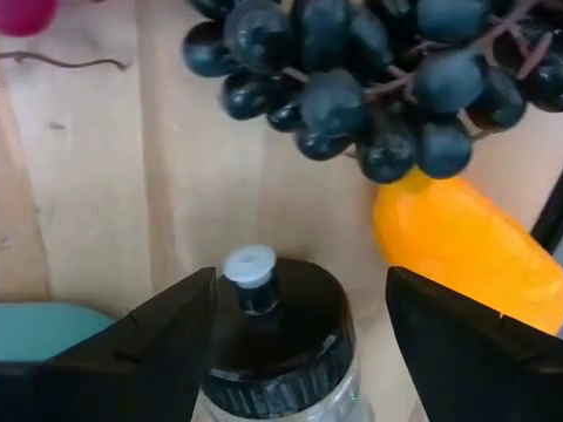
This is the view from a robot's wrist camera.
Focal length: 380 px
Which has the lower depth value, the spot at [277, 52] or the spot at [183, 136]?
spot at [277, 52]
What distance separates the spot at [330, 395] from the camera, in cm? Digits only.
13.3
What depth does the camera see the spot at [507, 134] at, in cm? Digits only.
16.3
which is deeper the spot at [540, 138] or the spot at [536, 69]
spot at [540, 138]
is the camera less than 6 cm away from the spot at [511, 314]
No.
